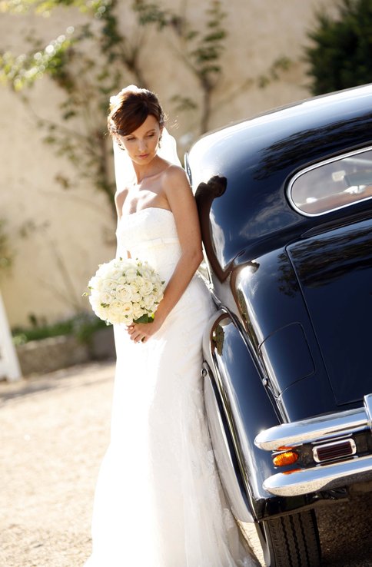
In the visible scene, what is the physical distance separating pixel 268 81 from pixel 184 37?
4.50 feet

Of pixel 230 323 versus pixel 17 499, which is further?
pixel 17 499

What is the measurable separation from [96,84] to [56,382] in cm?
616

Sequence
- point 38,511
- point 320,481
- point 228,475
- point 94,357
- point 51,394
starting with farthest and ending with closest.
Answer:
point 94,357 > point 51,394 > point 38,511 > point 228,475 > point 320,481

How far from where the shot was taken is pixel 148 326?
20.9ft

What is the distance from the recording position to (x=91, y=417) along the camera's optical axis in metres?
12.9

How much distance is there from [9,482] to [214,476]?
4.45 m

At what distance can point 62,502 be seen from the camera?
887 cm

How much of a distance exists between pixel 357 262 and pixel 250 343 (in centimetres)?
51

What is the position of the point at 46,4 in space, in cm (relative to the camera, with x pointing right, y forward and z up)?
(-181, 1947, 362)

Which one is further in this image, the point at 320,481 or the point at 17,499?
the point at 17,499

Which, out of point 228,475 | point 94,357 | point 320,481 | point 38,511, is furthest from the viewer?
point 94,357

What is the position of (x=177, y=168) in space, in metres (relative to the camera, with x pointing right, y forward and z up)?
(-0.04, 6.50, 0.50)

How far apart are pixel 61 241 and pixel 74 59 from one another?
265 cm

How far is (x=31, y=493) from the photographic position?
9.56 meters

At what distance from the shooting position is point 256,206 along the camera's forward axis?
617 cm

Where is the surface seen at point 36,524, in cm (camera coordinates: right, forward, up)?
(-83, 830, -133)

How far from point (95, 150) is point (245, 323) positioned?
1668 centimetres

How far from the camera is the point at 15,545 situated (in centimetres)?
776

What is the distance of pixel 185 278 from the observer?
21.0 feet

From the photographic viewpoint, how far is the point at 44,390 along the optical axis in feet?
54.1

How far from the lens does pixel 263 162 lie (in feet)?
20.8

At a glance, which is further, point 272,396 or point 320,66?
point 320,66
